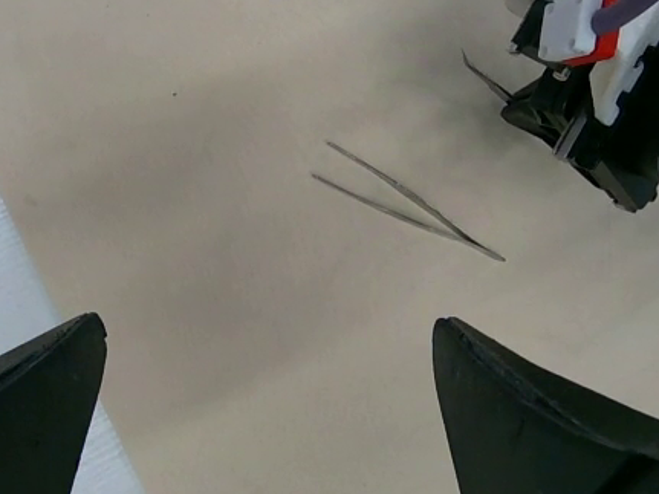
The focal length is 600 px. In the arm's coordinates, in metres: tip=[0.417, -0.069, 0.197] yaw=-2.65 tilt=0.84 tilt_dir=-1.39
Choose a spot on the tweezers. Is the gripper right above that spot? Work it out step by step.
Tweezers: pixel (451, 233)
Where the gripper would land: (176, 258)
Error right in the picture: about 0.169 m
Error up in the picture: about 0.012 m
Picture right, in the arm's axes = (cos(yaw), sin(yaw)) = (cos(-2.65), sin(-2.65)) = (-0.882, -0.472)
Picture up, in the arm's axes = (-sin(yaw), cos(yaw)) = (0.472, -0.882)
Move = error right * picture right + error up * picture up = 0.169 * (-0.882, -0.472) + 0.012 * (0.472, -0.882) = (-0.143, -0.090) m
Target = tip + move = (0.417, -0.069) + (-0.143, -0.090) = (0.274, -0.159) m
Length of the move = sqrt((-0.143)^2 + (-0.090)^2) = 0.169 m
Lined up (within 0.02 m)? 0.169 >= 0.02, so no
